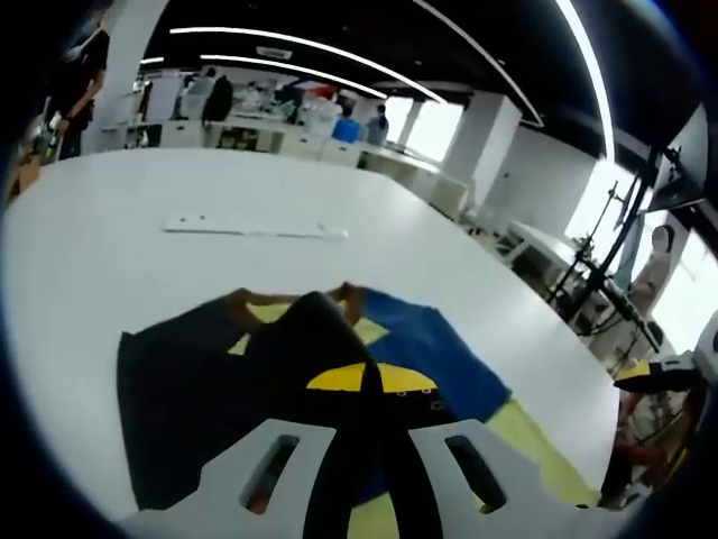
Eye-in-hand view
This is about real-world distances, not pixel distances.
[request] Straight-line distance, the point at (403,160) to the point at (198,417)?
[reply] It comes to 279.1 centimeters.
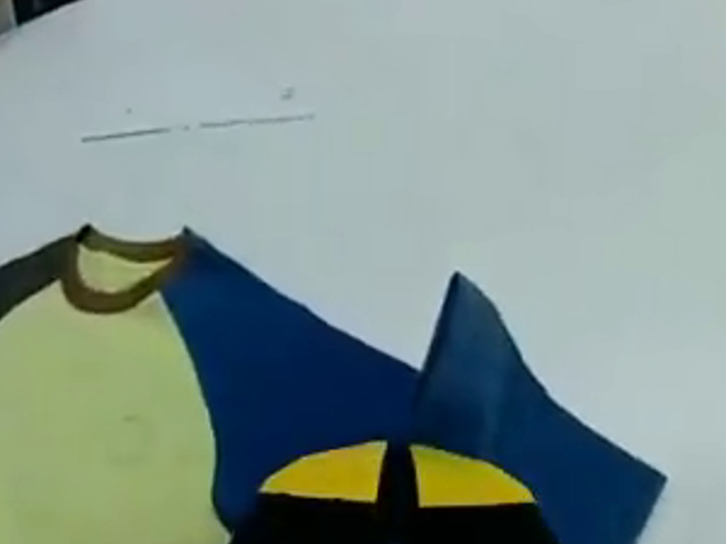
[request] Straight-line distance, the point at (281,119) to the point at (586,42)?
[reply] It comes to 27.4 centimeters.
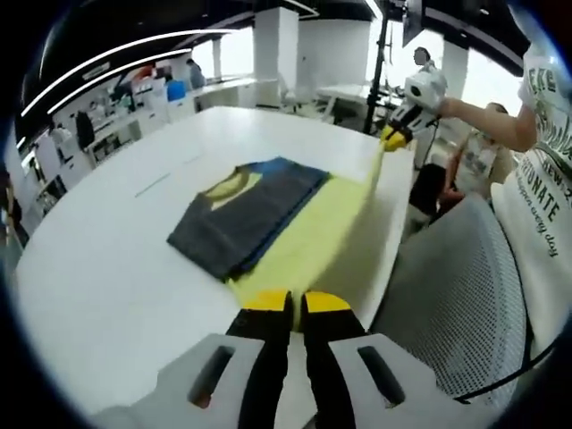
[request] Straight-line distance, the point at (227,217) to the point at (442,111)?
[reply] It comes to 47.8 centimeters.
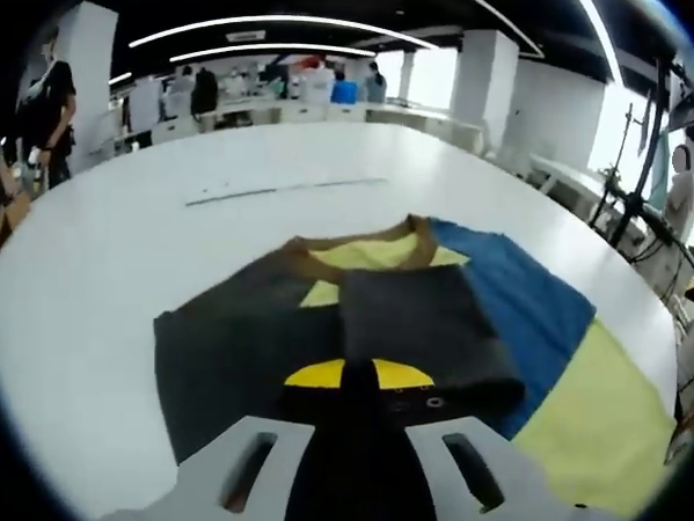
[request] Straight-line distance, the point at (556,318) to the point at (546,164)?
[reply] It comes to 202.6 centimeters.
